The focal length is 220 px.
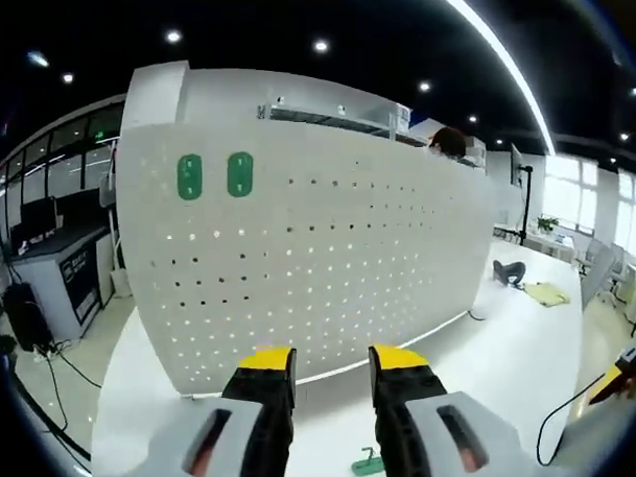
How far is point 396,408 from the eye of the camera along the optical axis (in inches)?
2.01

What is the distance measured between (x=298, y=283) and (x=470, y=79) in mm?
3764

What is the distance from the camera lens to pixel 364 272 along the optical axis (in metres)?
0.292

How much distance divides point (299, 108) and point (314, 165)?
2.081m

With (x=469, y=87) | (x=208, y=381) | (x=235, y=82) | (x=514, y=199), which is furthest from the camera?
(x=514, y=199)

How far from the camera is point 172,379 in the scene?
21.8 cm

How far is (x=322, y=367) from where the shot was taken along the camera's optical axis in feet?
1.025

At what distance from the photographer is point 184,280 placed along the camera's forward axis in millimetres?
202

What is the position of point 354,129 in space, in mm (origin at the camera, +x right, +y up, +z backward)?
(459, 1409, -2588)

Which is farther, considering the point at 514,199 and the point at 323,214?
the point at 514,199

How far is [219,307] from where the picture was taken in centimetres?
22.6

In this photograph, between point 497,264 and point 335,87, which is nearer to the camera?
point 497,264

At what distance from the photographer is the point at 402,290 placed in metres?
0.336

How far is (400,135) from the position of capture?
2.497 m

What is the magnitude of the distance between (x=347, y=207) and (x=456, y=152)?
1.291 metres

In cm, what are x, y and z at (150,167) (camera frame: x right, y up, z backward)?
(-16.4, 7.0, -16.2)

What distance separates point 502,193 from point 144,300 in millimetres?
5610
